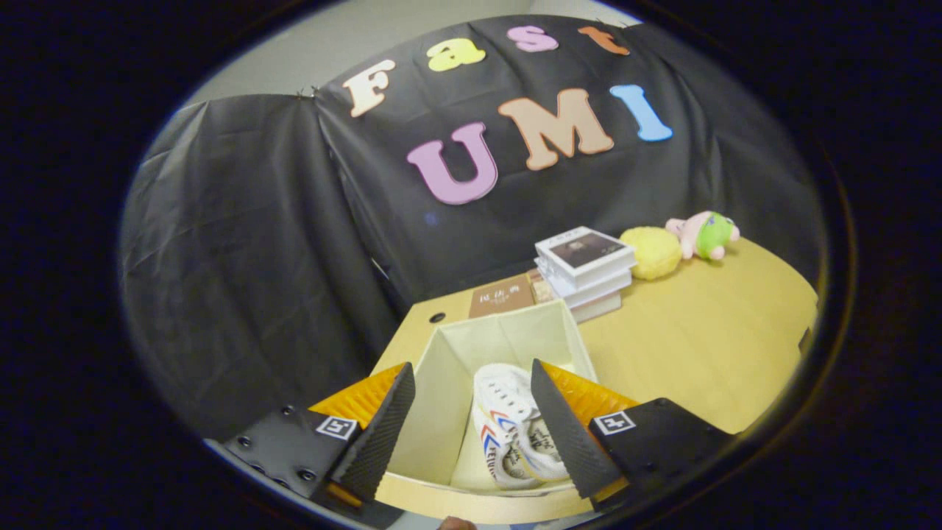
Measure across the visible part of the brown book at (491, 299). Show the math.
Physical span ~ 16.3 cm
Edges: (471, 305), (529, 289)
Span in pixels = sqrt((529 - 471)**2 + (305 - 289)**2) = 60 px
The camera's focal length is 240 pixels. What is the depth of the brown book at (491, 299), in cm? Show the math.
Distance = focal length * physical span / span in pixels = 240 * 16.3 / 60 = 65.2 cm
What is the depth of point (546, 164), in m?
0.748
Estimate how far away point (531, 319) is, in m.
0.310
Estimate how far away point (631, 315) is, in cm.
41.6
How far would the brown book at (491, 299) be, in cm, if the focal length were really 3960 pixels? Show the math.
Distance = focal length * physical span / span in pixels = 3960 * 16.3 / 60 = 1075.8 cm
